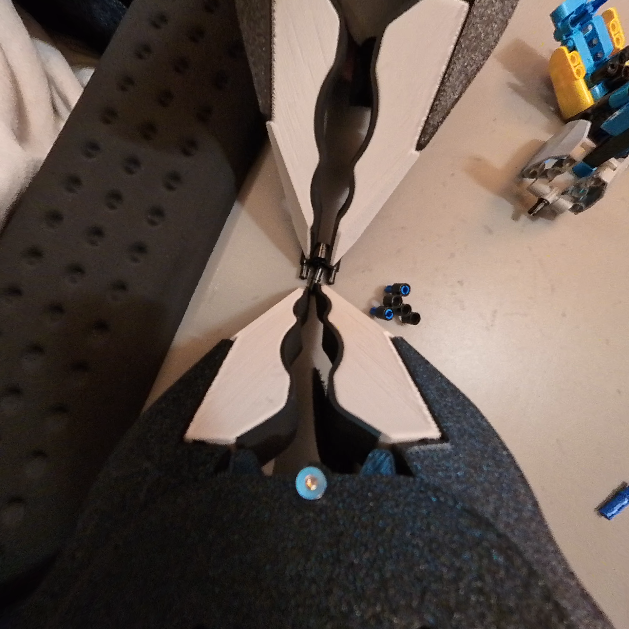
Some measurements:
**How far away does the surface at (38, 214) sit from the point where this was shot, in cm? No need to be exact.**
Approximately 14 centimeters

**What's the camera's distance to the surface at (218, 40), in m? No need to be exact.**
Approximately 0.15 meters

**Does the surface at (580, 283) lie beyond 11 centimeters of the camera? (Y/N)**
Y

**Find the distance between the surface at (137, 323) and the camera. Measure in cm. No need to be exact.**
Approximately 13 centimeters

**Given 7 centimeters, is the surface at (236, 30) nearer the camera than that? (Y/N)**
N

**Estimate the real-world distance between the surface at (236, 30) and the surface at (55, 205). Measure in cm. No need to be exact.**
Approximately 14 centimeters

